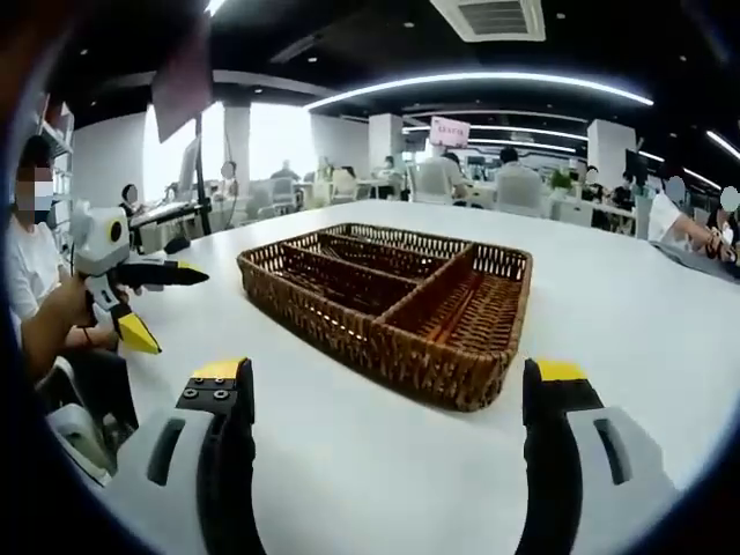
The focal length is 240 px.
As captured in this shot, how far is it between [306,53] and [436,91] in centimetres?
240.9

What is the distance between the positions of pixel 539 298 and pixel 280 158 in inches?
177.77

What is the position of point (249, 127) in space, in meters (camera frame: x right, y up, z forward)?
(-2.260, 2.203, 3.254)

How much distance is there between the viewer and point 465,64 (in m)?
2.612

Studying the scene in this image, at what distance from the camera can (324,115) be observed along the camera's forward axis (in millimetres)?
4423

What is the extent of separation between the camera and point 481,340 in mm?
214

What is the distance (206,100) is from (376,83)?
400.3 cm

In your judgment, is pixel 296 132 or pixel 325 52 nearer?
pixel 325 52

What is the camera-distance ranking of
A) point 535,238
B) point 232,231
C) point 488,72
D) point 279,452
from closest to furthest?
point 279,452 < point 535,238 < point 232,231 < point 488,72

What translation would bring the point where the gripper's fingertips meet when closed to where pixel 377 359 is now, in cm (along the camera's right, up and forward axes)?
(-1.6, -2.3, 5.1)

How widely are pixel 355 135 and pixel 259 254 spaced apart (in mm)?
5610

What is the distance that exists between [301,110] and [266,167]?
56.54 inches

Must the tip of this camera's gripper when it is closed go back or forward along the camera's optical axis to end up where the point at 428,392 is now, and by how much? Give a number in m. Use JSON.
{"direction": "forward", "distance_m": 0.031}

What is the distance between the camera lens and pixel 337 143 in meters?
4.806

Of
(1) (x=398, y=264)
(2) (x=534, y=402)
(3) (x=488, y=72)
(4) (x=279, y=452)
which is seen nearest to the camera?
(2) (x=534, y=402)

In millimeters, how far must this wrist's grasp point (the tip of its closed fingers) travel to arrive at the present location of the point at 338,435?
74

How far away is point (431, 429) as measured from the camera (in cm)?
13.4

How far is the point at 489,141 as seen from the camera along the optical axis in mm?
4455

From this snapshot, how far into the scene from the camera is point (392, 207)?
3.396 ft

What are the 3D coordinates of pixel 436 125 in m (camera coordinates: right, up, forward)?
(0.709, 1.765, 2.862)

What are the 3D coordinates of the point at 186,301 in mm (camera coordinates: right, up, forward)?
(-293, -64, 274)

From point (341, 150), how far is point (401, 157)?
52.60 inches

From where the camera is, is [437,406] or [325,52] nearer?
[437,406]

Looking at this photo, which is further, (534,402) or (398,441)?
(398,441)

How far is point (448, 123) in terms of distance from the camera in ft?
9.422

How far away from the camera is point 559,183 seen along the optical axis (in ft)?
7.960

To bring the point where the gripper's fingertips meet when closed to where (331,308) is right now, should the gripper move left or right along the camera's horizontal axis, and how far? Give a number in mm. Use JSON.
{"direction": "left", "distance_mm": 54}
